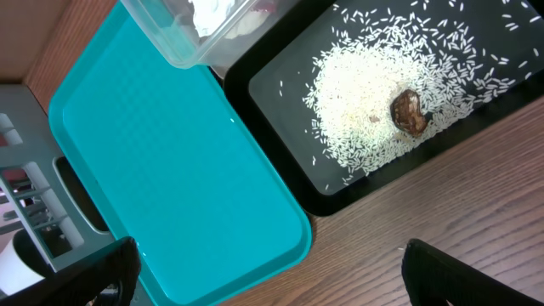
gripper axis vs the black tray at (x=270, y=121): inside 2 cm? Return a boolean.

false

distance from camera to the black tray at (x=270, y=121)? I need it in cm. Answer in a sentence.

It's roughly 32.6 cm from the lens.

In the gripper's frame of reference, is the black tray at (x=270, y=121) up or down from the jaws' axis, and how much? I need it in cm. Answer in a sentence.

It's 3.2 cm down in the gripper's frame.

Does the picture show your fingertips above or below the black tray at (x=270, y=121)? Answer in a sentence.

The fingertips appear below the black tray at (x=270, y=121) in the picture.

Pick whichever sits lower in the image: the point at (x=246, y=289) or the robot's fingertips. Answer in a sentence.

The point at (x=246, y=289) is lower in the image.

